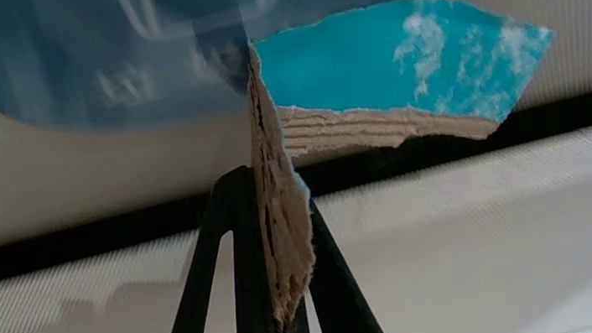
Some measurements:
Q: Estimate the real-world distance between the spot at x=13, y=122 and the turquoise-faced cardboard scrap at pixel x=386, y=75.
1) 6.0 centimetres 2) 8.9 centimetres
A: 2) 8.9 centimetres
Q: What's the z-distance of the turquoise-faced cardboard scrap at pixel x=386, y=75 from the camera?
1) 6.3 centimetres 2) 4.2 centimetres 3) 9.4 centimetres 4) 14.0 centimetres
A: 4) 14.0 centimetres
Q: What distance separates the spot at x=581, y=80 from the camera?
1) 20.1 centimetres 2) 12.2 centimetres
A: 1) 20.1 centimetres
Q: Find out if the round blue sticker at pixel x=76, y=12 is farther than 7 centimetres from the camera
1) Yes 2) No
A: 1) Yes
